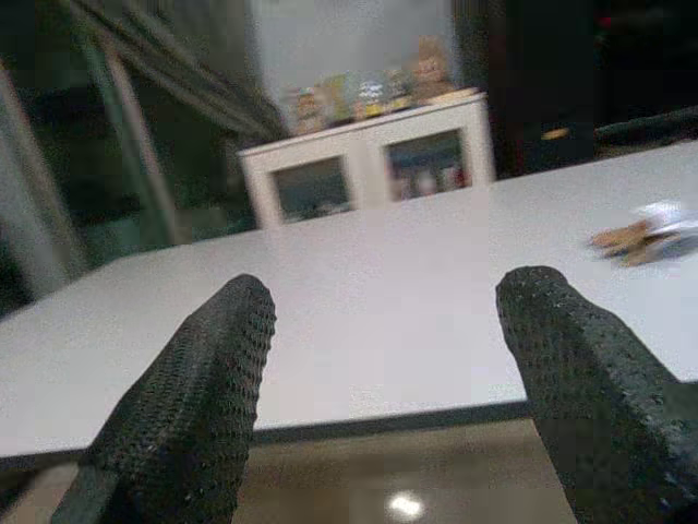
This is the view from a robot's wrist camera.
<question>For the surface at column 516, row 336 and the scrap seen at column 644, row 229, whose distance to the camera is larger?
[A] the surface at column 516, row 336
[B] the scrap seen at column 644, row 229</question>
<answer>B</answer>
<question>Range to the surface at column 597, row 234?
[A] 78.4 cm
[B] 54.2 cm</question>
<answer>B</answer>
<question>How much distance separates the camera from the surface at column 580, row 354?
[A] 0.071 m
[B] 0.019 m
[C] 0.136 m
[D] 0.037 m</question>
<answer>A</answer>
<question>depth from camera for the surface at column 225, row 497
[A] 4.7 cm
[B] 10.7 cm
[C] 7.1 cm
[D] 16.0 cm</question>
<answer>C</answer>
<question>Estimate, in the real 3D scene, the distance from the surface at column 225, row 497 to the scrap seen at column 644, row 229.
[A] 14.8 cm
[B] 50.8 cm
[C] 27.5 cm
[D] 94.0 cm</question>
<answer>B</answer>
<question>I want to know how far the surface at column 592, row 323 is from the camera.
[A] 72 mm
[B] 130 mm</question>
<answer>A</answer>
